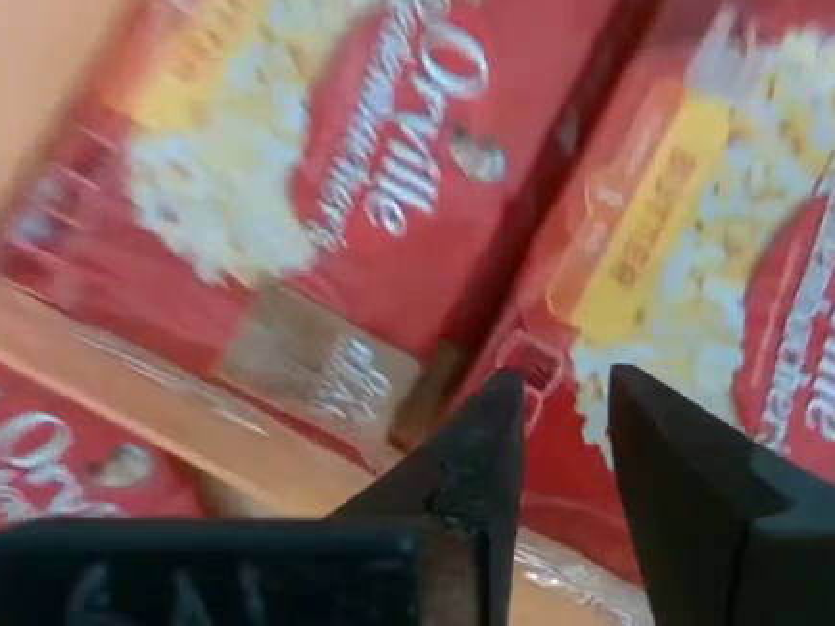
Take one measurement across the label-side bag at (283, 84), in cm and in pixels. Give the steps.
Real span ~ 9.7 cm
Opposite edges: (140, 11), (538, 215)
Span in the image = sqrt((538 - 140)**2 + (215 - 11)**2) = 447 px
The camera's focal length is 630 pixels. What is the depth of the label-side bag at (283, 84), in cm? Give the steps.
Depth = focal length * real span / span in the image = 630 * 9.7 / 447 = 13.7 cm
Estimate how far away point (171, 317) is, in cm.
13.1
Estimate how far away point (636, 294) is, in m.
0.134
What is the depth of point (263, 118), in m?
0.135
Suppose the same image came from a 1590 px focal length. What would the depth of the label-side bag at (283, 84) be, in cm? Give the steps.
Depth = focal length * real span / span in the image = 1590 * 9.7 / 447 = 34.5 cm
